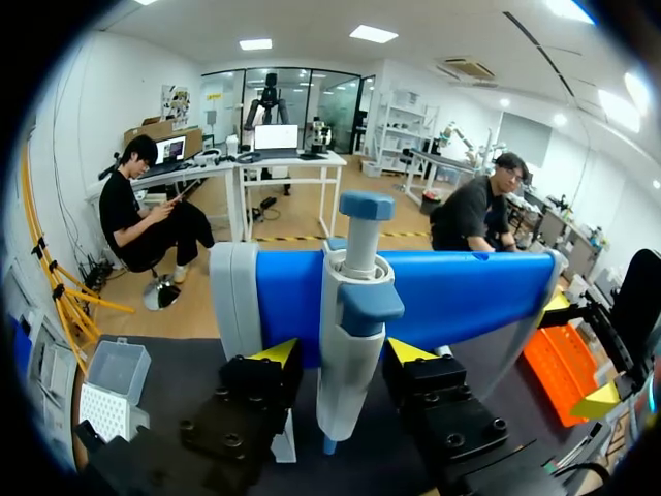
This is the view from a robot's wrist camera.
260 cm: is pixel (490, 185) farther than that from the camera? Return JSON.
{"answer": false}

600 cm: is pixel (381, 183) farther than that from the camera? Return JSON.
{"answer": false}

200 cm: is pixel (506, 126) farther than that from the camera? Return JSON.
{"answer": true}

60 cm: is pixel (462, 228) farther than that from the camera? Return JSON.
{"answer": true}

